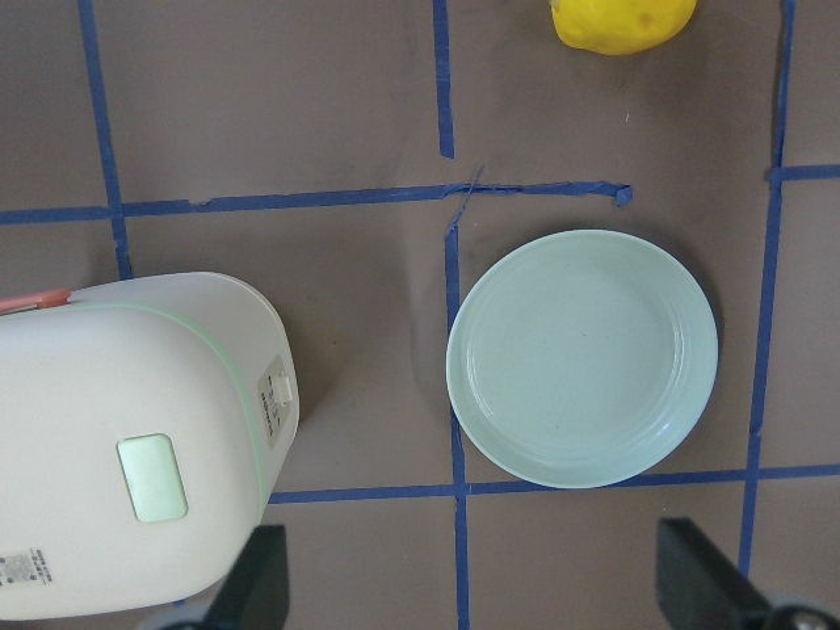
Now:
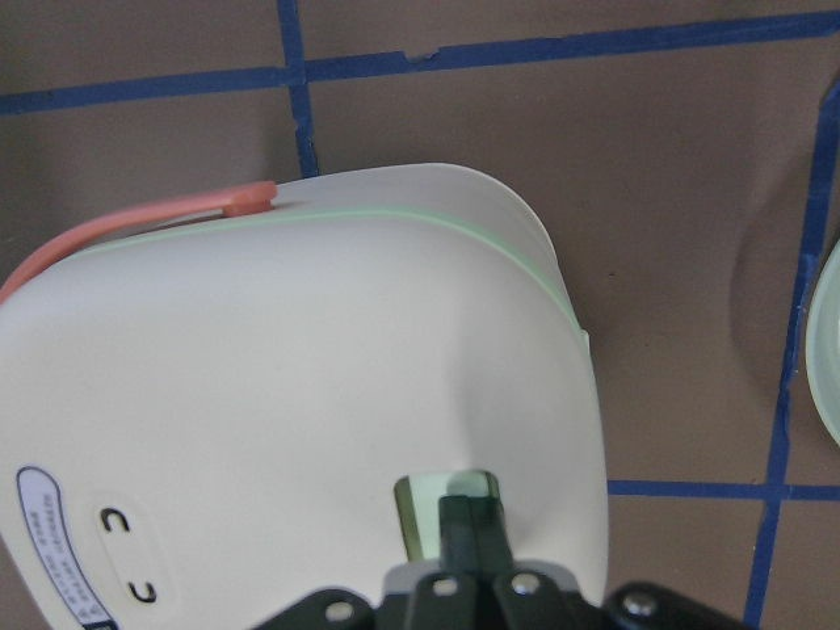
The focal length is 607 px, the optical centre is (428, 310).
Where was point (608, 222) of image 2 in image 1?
[328, 308]
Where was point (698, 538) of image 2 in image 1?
[416, 528]
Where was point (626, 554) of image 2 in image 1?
[369, 545]
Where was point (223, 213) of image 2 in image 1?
[37, 306]
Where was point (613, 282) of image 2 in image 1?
[336, 348]
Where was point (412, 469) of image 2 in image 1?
[129, 438]
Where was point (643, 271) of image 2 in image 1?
[354, 339]
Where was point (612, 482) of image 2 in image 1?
[352, 490]
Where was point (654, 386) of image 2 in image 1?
[371, 418]
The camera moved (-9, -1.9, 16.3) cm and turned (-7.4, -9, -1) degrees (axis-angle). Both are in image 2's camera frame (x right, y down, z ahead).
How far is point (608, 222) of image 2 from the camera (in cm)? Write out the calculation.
Same point in image 1: (328, 308)
Lens distortion: small
Corrected for the turn = (328, 308) rotated by (7.4, 9, 1) degrees = (425, 229)
Parallax in x = 425 - 608 = -183 px
Pixels from centre = 425 - 428 = -3 px
Depth = (focal length * move right - pixels from centre * move ahead) / parallax = (607 * (-9) - (-3) * 16.3) / (-183) = (-5463 - (-48.9)) / (-183) = -5414.1 / (-183) = 29.6 cm
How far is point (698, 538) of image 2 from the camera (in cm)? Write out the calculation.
Same point in image 1: (416, 528)
Lens distortion: small
Corrected for the turn = (416, 528) rotated by (7.4, 9, 1) degrees = (508, 445)
Parallax in x = 508 - 698 = -190 px
Pixels from centre = 508 - 428 = 80 px
Depth = (focal length * move right - pixels from centre * move ahead) / parallax = (607 * (-9) - 80 * 16.3) / (-190) = (-5463 - 1304) / (-190) = -6767 / (-190) = 35.6 cm
